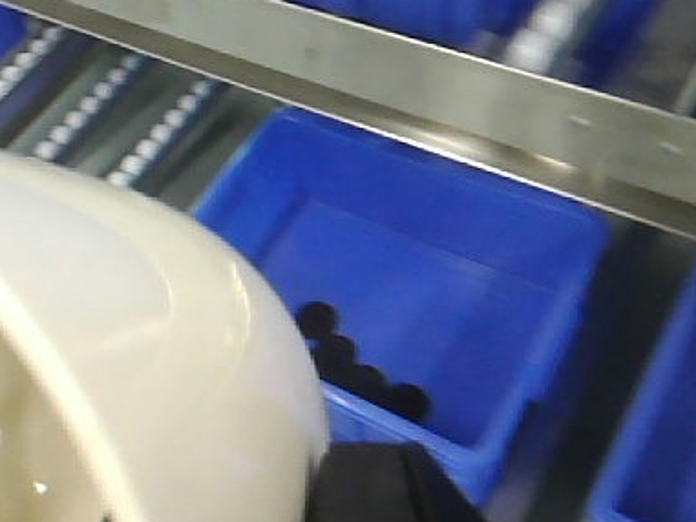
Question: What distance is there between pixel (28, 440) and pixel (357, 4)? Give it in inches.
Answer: 21.5 in

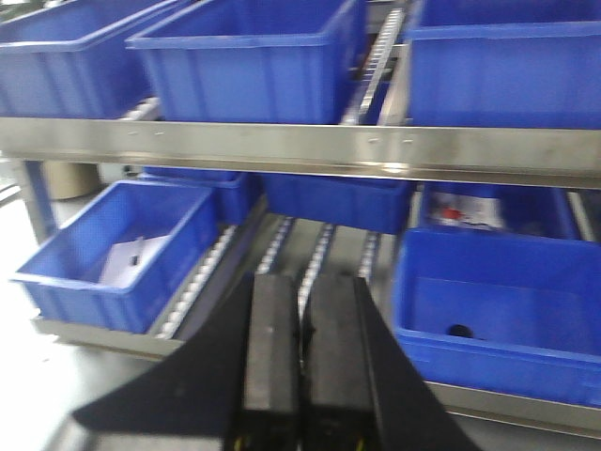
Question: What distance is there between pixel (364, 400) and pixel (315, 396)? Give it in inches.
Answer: 0.3 in

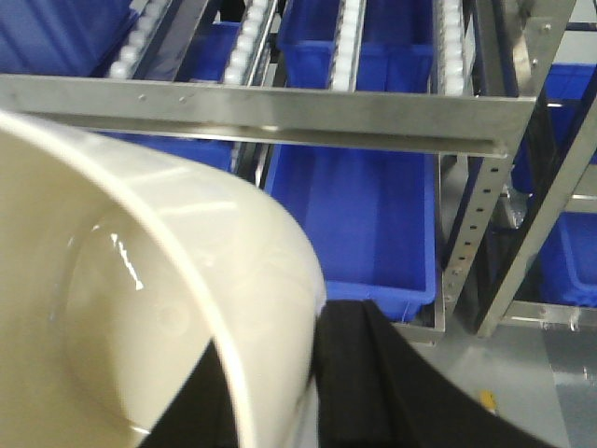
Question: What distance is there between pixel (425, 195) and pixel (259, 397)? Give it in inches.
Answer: 39.8 in

